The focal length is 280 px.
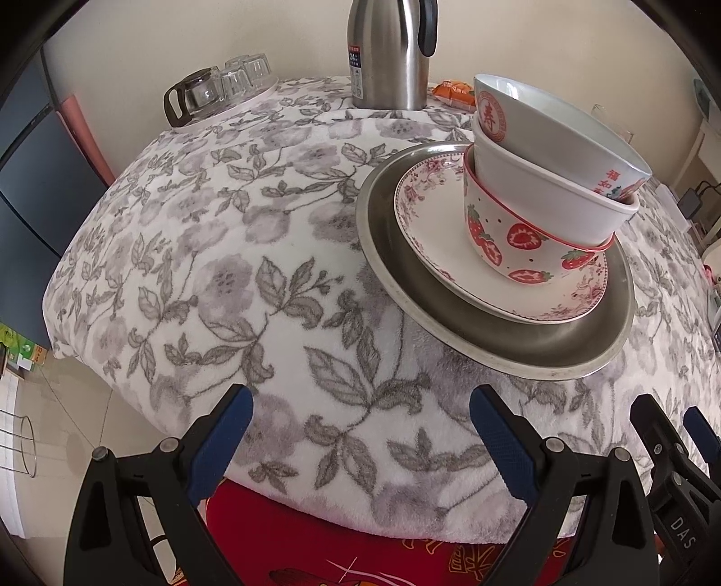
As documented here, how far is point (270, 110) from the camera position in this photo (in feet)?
1.19

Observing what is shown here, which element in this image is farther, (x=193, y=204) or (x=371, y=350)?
(x=193, y=204)

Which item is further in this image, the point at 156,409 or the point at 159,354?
the point at 159,354

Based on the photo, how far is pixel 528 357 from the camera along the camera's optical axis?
0.539 ft

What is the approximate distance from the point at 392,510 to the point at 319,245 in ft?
0.77

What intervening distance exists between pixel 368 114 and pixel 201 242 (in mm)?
295

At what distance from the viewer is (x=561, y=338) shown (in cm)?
16.6

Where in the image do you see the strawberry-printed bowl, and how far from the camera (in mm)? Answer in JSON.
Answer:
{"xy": [519, 242], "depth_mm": 132}

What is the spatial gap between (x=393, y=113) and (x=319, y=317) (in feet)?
1.07

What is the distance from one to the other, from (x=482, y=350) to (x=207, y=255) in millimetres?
273

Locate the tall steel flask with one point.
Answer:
(390, 53)

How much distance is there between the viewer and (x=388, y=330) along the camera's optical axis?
0.745 ft

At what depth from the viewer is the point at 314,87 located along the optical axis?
388 mm

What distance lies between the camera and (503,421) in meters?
0.08

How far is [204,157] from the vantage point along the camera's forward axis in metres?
0.32

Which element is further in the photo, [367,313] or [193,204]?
[193,204]

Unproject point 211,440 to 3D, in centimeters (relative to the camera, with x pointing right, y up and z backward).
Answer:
(-4.8, -4.2, -7.3)

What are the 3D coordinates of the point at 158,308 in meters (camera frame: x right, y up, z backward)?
(-0.218, 0.002, -0.244)

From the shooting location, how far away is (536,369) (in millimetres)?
140
